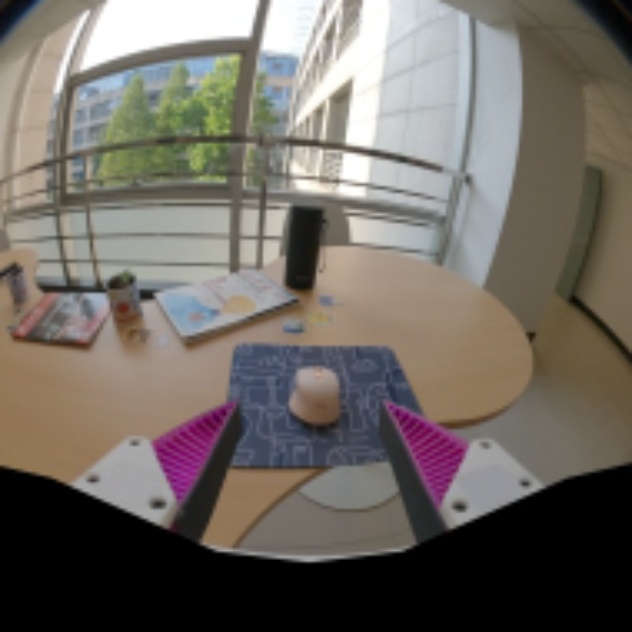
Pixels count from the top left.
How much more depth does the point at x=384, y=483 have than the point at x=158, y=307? 446 millimetres farther.
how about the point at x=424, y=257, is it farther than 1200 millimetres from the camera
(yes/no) Yes
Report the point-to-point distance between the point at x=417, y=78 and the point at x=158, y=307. 3031 millimetres
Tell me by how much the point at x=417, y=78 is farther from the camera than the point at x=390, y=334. Depth difference is 1371 millimetres.
